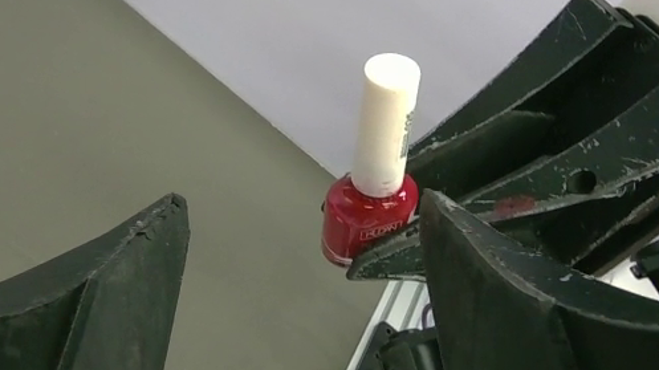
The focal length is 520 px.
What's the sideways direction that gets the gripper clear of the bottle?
left
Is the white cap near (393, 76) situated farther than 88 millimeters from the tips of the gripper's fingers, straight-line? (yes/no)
no
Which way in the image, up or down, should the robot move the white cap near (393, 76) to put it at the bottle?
down
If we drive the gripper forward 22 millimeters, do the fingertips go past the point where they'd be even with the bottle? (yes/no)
yes
